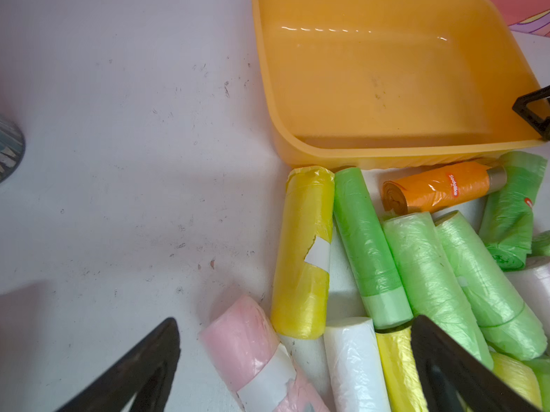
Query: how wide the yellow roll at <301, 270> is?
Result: 0.046 m
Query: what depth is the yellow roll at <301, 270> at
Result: 0.200 m
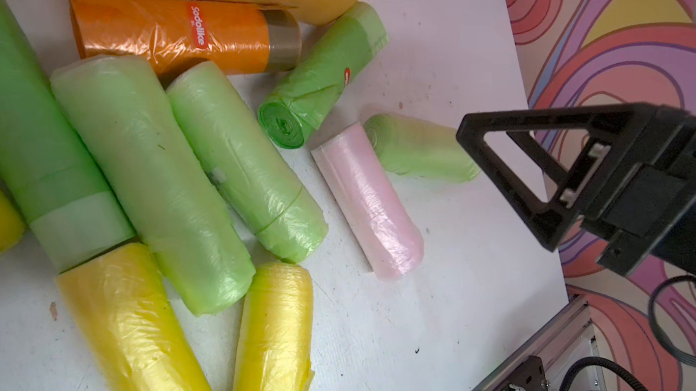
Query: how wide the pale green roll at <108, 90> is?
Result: 0.047 m
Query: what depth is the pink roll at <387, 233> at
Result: 0.280 m
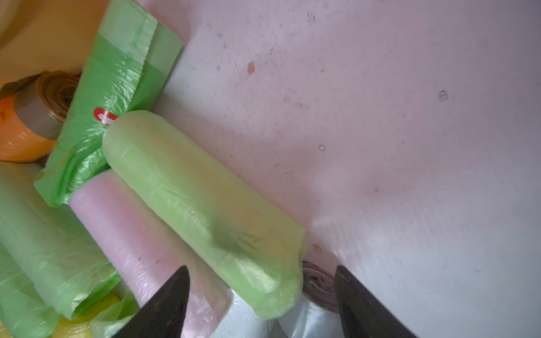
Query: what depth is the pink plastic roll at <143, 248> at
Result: 0.129 m
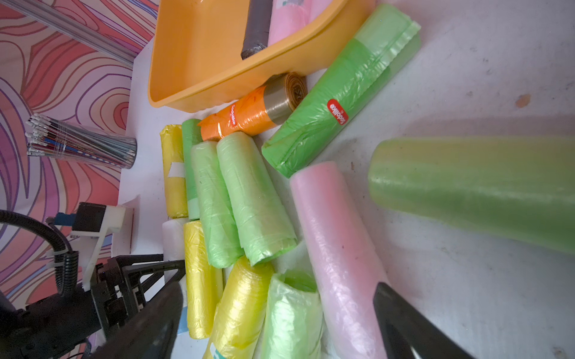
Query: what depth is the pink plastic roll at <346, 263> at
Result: 0.143 m
